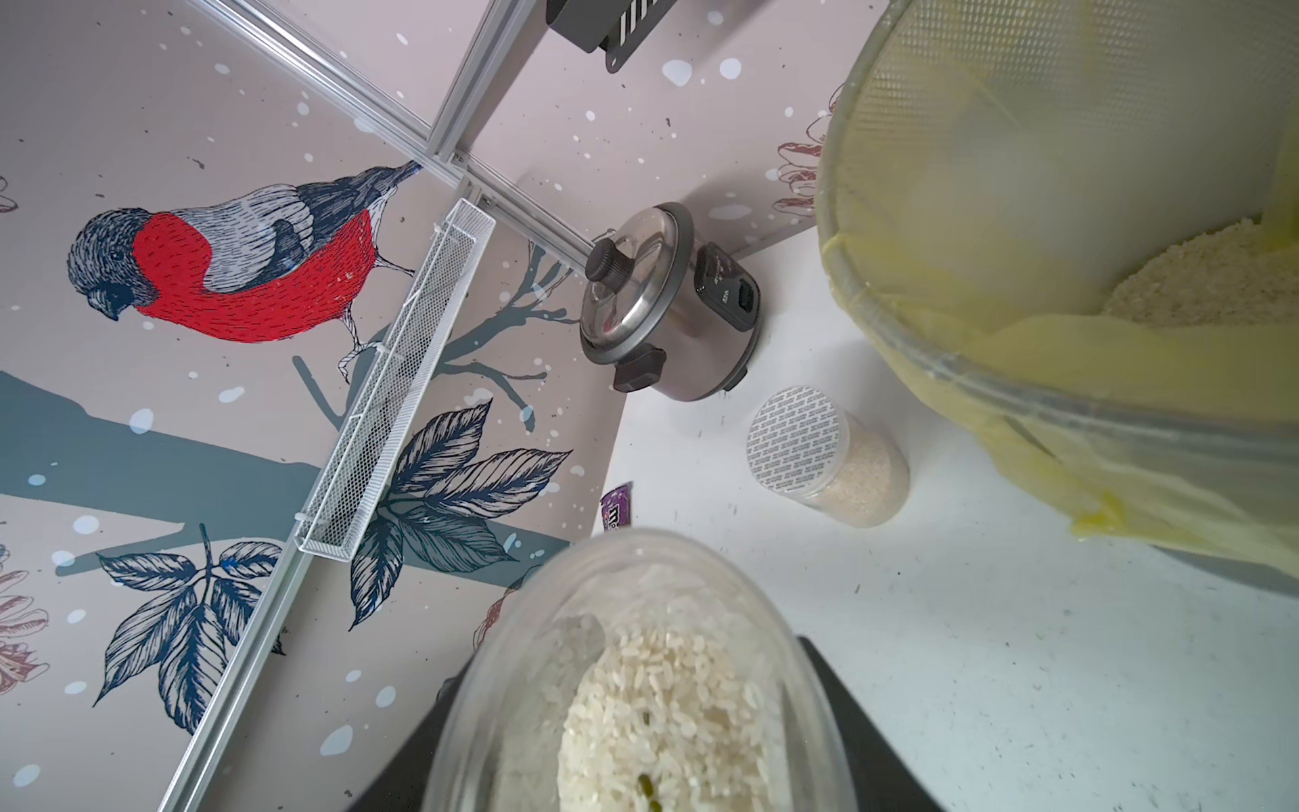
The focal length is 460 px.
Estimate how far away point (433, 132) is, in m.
0.653
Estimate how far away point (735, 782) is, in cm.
7.8
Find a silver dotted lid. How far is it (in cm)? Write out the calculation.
Pixel: (795, 430)
Endpoints: (776, 491), (813, 389)
Apparent size = √((813 − 776)² + (491 − 389)²) = 109 px
True size ≈ 8.0 cm
Depth = focal length × true size / apparent size = 460 × 8.0 / 109 = 33.8 cm
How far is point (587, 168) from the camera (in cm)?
68.5
